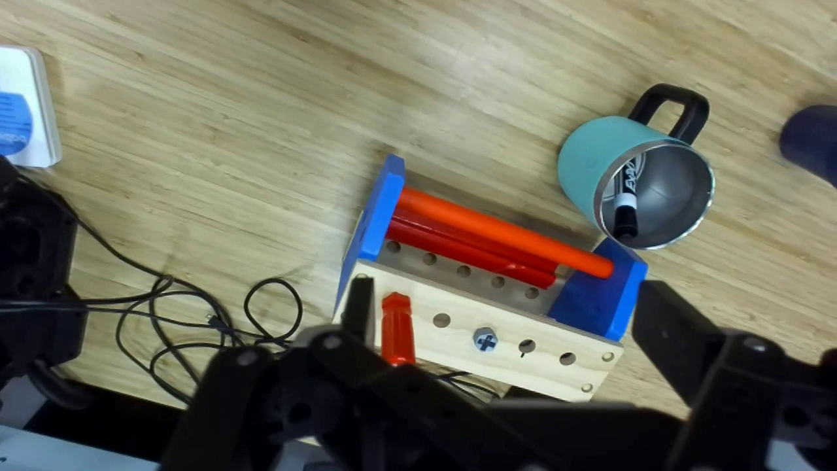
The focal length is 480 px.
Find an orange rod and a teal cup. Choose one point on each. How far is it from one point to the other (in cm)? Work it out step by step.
Orange rod: pixel (416, 201), depth ≈ 41.0 cm
Teal cup: pixel (614, 141), depth ≈ 38.6 cm
Gap across the image ≈ 16.6 cm
Depth gap = 41.0 − 38.6 = 2.4 cm
Distance = √(gap across the image² + depth gap²) = √(16.6² + 2.4²) = 16.8 cm
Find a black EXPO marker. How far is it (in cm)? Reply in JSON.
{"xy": [626, 231], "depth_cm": 38.0}
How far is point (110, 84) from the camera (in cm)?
42.9
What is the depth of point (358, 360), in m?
0.108
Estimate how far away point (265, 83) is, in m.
0.433
